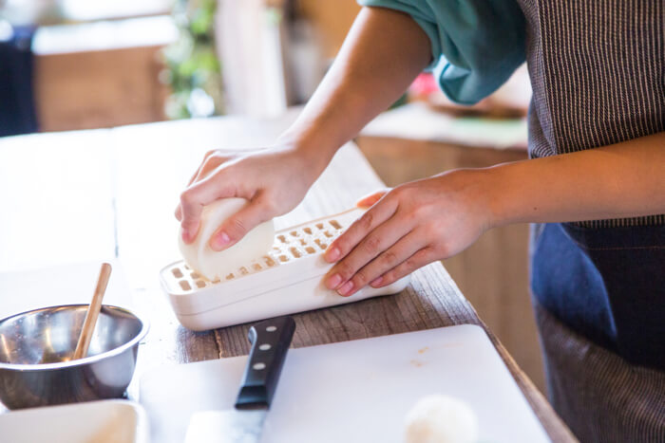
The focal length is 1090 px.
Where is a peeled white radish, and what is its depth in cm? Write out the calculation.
Location: (230, 254)
Opposite edges: (183, 258), (272, 222)
Size in the image = √((272 - 183)² + (258 - 222)²) = 96 px
Actual size ≈ 9.2 cm
Distance = focal length · actual size / size in the image = 1090 · 9.2 / 96 = 104.5 cm
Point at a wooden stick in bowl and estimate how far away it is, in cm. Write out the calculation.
Location: (92, 312)
Opposite edges: (78, 359), (107, 263)
Size in the image = √((107 - 78)² + (359 - 263)²) = 100 px
Actual size ≈ 9.0 cm
Distance = focal length · actual size / size in the image = 1090 · 9.0 / 100 = 98.1 cm
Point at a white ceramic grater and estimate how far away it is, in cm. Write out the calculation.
Location: (266, 281)
Opposite edges: (173, 305), (408, 277)
Size in the image = √((408 - 173)² + (305 - 277)²) = 237 px
Actual size ≈ 23.5 cm
Distance = focal length · actual size / size in the image = 1090 · 23.5 / 237 = 108.1 cm
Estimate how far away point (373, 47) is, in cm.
127.4
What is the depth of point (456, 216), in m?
1.07
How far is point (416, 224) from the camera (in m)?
1.07
